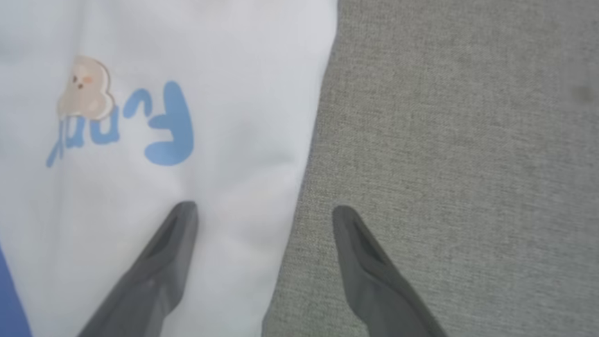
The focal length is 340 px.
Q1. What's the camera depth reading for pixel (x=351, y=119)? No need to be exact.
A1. 6 in.

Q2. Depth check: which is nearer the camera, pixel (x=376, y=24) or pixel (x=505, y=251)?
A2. Pixel (x=505, y=251).

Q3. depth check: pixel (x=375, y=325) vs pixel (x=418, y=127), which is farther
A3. Pixel (x=418, y=127).

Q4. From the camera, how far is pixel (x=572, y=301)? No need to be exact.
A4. 6 in.

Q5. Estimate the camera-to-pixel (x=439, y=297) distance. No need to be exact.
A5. 5 in.

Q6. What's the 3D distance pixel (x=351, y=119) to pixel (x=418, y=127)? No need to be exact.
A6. 1 in.

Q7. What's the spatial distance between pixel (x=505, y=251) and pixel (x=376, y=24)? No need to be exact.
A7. 4 in.

